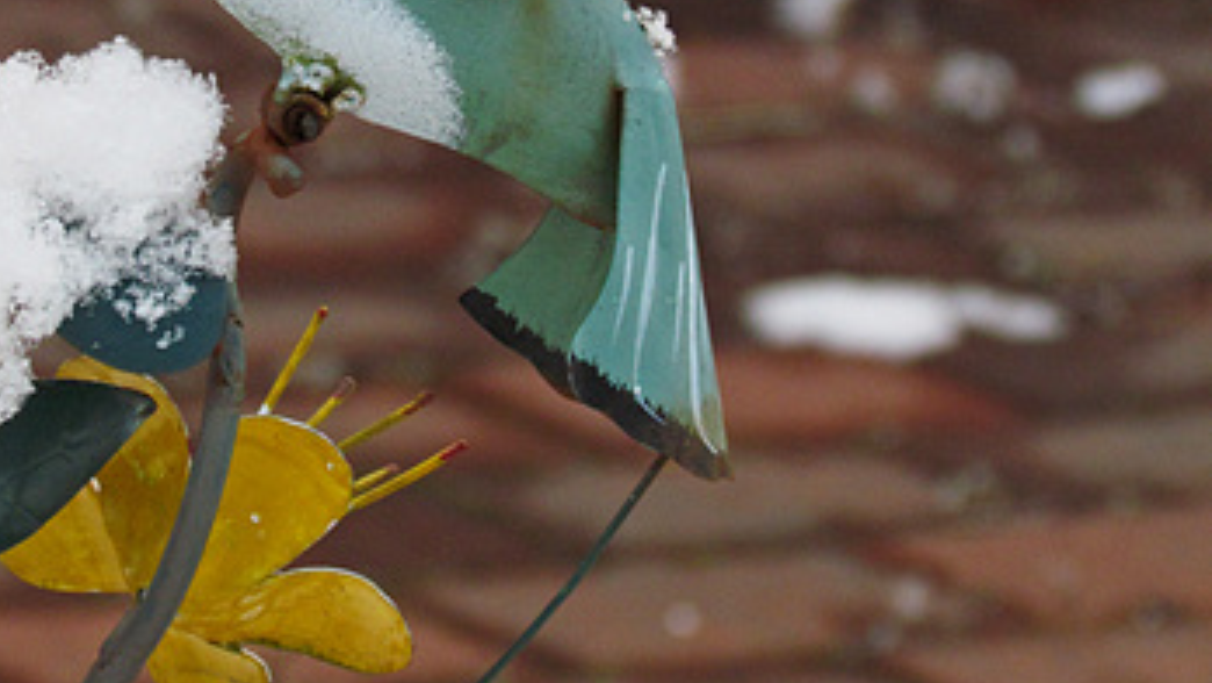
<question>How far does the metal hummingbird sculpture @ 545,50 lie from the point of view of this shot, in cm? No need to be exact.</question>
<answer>59 cm, roughly.</answer>
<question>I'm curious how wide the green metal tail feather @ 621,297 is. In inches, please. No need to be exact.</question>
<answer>About 1 in across.</answer>
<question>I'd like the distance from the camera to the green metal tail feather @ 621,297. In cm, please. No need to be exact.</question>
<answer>Maybe 58 cm.</answer>
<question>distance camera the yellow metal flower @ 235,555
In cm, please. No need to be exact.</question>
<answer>Its depth is about 61 cm.</answer>
